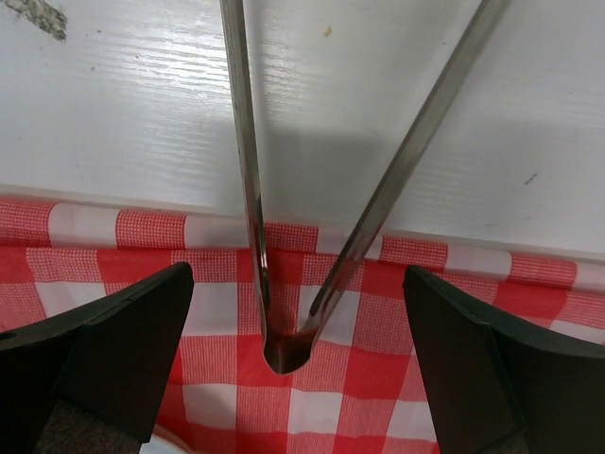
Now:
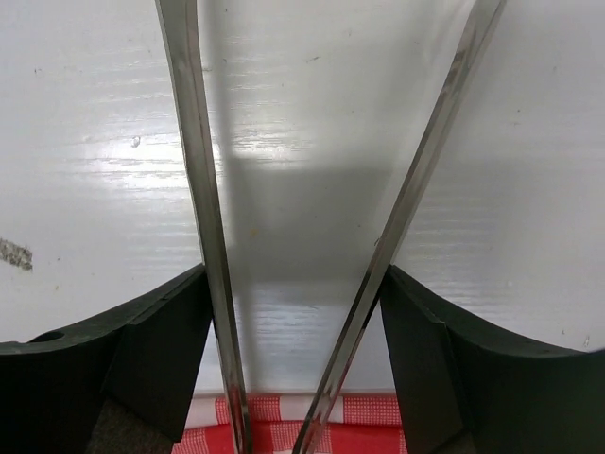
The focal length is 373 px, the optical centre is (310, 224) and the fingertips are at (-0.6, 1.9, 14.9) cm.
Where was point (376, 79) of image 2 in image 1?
out of view
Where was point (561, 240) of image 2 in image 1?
out of view
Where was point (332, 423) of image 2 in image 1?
[367, 259]
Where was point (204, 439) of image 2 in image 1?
[235, 260]
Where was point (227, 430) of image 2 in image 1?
[251, 260]
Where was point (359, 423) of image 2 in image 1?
[395, 262]
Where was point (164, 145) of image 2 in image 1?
out of view
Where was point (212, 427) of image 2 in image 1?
[242, 251]
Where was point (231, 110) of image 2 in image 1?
out of view
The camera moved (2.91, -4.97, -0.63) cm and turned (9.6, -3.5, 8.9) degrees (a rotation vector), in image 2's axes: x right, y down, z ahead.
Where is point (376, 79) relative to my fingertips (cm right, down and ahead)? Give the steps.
Same point in image 1: out of view, so can't triangulate
Depth ≈ 13.3 cm
Right of the camera = (x - centre x) × depth / focal length = (376 - 310) × 13.3 / 373 = 2.4 cm
Down from the camera = (y - centre y) × depth / focal length = (79 - 224) × 13.3 / 373 = -5.2 cm
From the fingertips = (right, down, depth) - fingertips = (2.4, -5.2, 13.3) - (-0.6, 1.9, 14.9) = (3.0, -7.1, -1.6) cm
Is that point where the fingertips would close? no
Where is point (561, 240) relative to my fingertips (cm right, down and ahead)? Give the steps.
Same point in image 1: out of view, so can't triangulate
Depth ≈ 14.4 cm
Right of the camera = (x - centre x) × depth / focal length = (561 - 310) × 14.4 / 373 = 9.7 cm
Down from the camera = (y - centre y) × depth / focal length = (240 - 224) × 14.4 / 373 = 0.6 cm
From the fingertips = (right, down, depth) - fingertips = (9.7, 0.6, 14.4) - (-0.6, 1.9, 14.9) = (10.3, -1.3, -0.5) cm
Is that point where the fingertips would close? no
